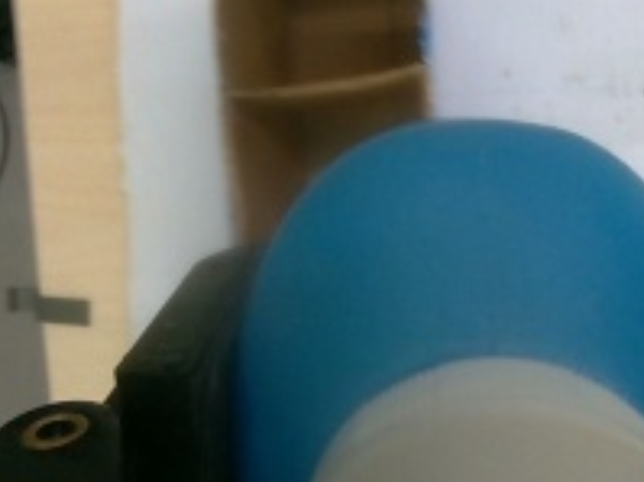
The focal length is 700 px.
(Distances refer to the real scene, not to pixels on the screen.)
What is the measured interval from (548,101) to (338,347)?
0.44 m

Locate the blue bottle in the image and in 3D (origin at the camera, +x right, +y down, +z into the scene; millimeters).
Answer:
[480,331], at (16, 9, 69)

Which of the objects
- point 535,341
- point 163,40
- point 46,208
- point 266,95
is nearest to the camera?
point 535,341

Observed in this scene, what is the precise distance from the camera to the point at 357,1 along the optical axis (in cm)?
48.5

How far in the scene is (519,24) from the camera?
18.45 inches

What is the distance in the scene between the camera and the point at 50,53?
0.56 metres

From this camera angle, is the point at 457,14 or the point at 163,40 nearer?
the point at 457,14

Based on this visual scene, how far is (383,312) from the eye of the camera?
2.86 inches

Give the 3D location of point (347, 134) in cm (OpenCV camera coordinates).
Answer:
(2.0, -7.4, 49.3)

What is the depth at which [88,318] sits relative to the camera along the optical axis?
1.908ft

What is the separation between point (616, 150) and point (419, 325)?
1.459 feet

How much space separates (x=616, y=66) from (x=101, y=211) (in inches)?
15.61

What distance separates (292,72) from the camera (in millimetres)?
497

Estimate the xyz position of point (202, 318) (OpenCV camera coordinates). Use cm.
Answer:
(-1.4, 0.9, 8.4)

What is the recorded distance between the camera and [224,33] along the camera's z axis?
0.35 m

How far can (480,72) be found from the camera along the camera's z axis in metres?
0.48

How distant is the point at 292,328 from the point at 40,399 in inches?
56.45
